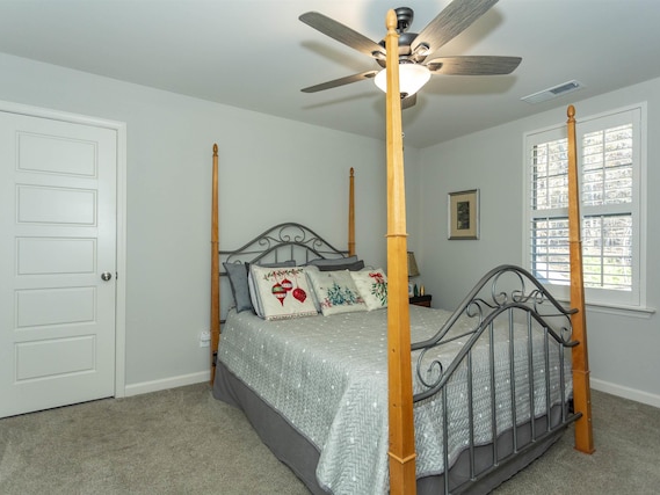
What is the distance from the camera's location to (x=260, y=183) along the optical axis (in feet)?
11.5

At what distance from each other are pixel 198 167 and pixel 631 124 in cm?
348

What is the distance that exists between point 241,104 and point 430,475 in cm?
308

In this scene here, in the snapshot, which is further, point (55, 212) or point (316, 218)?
point (316, 218)

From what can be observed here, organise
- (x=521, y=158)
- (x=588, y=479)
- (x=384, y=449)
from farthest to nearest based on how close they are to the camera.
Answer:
(x=521, y=158), (x=588, y=479), (x=384, y=449)

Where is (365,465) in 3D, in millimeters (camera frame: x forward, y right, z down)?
(1413, 136, 827)

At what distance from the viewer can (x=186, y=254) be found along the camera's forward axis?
314 cm

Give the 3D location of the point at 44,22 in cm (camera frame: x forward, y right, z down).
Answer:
(214, -163, -129)

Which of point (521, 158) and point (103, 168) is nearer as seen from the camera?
point (103, 168)

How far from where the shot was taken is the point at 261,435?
2.24 meters

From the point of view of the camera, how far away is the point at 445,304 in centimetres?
435

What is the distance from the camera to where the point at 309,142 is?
381cm

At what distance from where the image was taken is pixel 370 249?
4.22 m

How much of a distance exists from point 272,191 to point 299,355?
78.1 inches

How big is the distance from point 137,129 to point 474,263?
3.45m

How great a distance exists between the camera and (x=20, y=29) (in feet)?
7.24

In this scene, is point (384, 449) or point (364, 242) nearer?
point (384, 449)

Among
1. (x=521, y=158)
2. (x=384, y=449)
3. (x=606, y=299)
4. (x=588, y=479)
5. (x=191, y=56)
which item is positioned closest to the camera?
(x=384, y=449)

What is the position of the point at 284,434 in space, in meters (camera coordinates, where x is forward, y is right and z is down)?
(1.98, -0.24, 0.99)

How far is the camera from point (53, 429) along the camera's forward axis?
7.71ft

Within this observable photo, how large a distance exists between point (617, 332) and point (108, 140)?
4241mm

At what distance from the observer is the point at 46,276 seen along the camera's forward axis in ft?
8.61

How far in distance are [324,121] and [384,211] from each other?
1.25 meters
